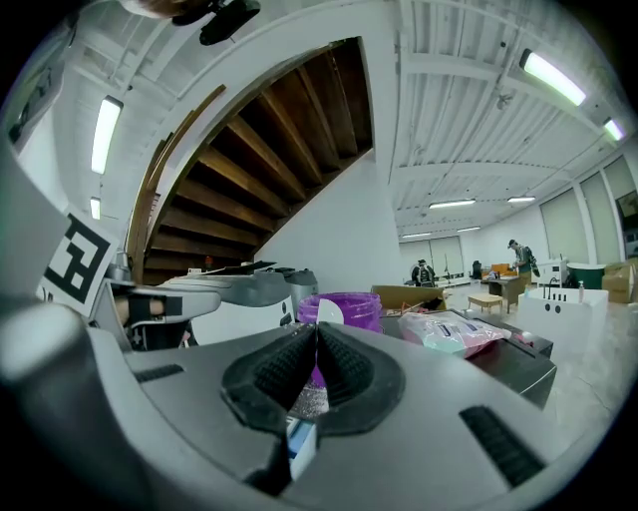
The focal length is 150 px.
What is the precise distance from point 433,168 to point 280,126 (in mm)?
2387

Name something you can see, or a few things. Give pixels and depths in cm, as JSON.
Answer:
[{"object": "tub", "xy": [349, 307], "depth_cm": 22.5}]

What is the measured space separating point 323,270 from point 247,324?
1280 millimetres

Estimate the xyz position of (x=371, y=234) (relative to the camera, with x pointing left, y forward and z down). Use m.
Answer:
(-0.587, 1.618, -0.170)

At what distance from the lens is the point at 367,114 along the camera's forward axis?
1172 millimetres

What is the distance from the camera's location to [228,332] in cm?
41.2

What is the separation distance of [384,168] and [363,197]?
0.604m

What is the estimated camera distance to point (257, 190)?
4.086ft

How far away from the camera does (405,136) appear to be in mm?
1433

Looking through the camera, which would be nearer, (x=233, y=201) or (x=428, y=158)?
(x=233, y=201)

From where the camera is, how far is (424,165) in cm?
193.8

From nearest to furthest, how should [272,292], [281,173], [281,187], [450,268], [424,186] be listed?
[272,292], [281,173], [281,187], [424,186], [450,268]

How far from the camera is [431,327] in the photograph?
254 mm

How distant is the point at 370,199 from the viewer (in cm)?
163.5

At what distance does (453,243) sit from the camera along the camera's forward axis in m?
4.121

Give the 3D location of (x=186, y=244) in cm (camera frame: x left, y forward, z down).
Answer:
(126.4, 117.0, -5.0)

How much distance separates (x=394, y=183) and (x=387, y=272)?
157.3 cm

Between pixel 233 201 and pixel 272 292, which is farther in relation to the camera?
pixel 233 201
